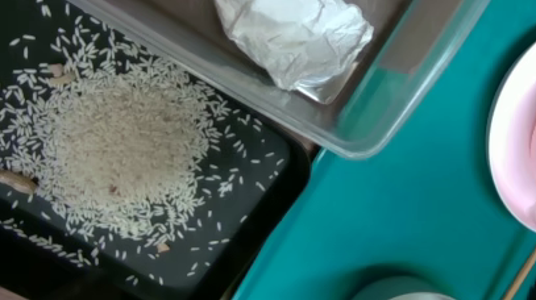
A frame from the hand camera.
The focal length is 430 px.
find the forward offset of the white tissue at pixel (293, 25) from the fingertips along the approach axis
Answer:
About 0.190 m, forward only.
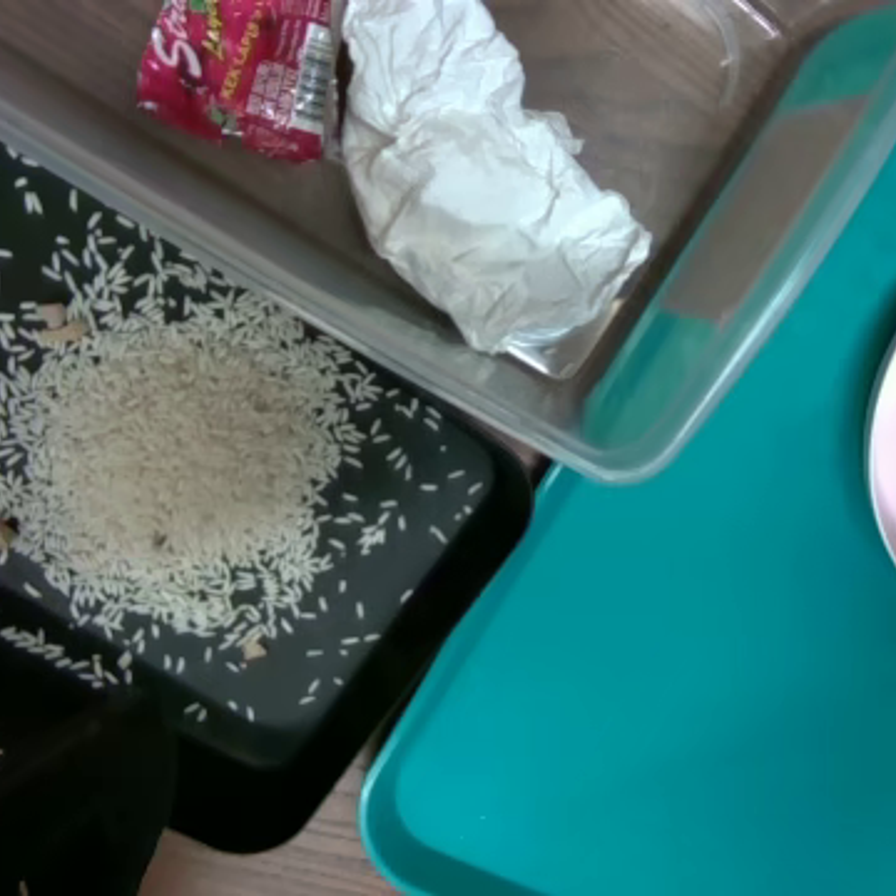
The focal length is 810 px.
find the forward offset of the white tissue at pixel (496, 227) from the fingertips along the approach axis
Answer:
About 0.189 m, forward only.
